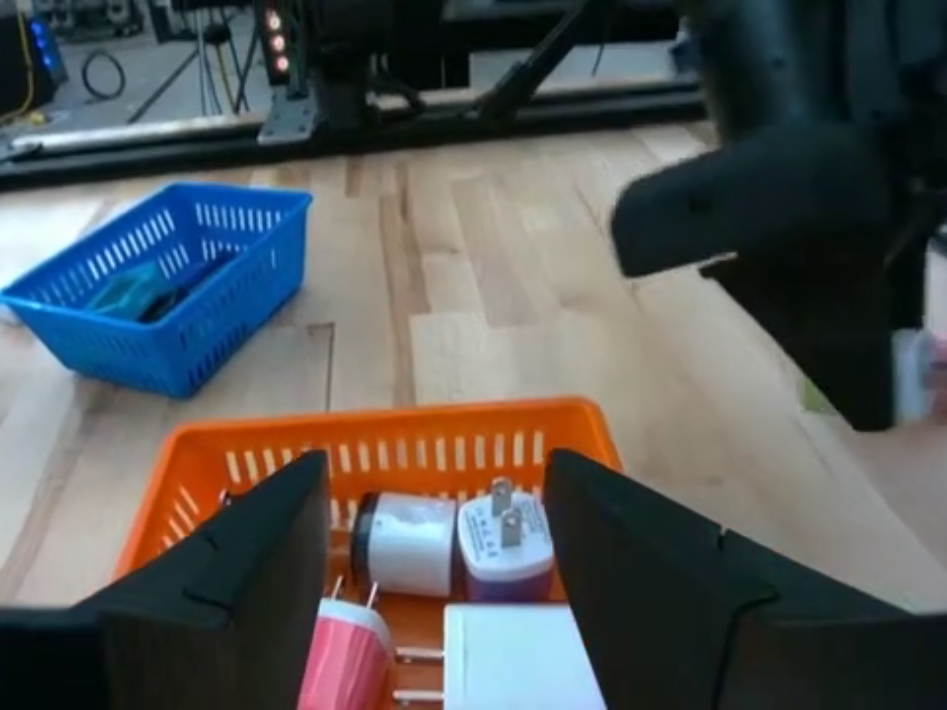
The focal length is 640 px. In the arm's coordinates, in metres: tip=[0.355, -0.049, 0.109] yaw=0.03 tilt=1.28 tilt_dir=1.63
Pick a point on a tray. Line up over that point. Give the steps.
Tray: at (379, 464)
Going straight down, the gripper lands: below the picture
Gap right in the picture ≈ -0.020 m
Gap up in the picture ≈ 0.088 m
Picture right, in the arm's axes = (cos(yaw), sin(yaw)) = (cos(0.03), sin(0.03)) = (1.000, 0.030)
Picture up, in the arm's axes = (-sin(yaw), cos(yaw)) = (-0.030, 1.000)
Move = gap right · picture right + gap up · picture up = -0.020 · (1.000, 0.030) + 0.088 · (-0.030, 1.000) = (-0.023, 0.087) m
Goal = tip + move = (0.355, -0.049) + (-0.023, 0.087) = (0.332, 0.038) m
Length of the move = √((-0.023)² + 0.087²) = 0.090 m
Lined up before the move (within 0.02 m)? 0.090 ≥ 0.02, so no
